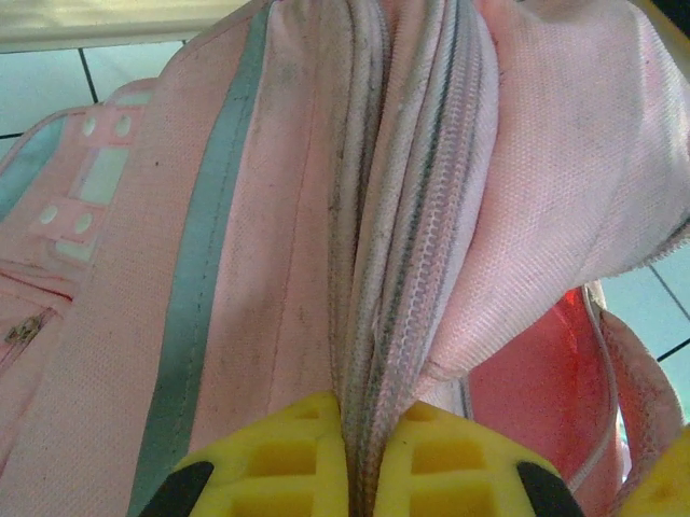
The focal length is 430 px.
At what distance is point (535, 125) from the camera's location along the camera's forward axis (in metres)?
0.09

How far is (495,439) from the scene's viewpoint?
7.1 cm

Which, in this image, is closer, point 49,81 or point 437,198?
point 437,198

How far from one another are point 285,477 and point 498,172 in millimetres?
66

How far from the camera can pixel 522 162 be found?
0.08m

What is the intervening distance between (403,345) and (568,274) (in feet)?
0.14

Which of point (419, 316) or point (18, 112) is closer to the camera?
point (419, 316)

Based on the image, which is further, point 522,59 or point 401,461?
point 522,59

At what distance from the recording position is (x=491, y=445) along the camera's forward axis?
68mm

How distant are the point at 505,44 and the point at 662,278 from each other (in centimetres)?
50.8

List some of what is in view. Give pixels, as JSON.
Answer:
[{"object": "student bag", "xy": [270, 215]}]

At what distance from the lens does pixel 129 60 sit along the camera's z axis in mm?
425

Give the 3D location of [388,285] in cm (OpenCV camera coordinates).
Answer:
(0.8, 0.4, 7.6)

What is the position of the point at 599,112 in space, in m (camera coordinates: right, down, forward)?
(0.055, -0.032, 0.091)

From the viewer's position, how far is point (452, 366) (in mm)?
81

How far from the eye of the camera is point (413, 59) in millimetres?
83

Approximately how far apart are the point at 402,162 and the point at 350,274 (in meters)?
0.02

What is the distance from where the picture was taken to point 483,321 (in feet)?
0.27
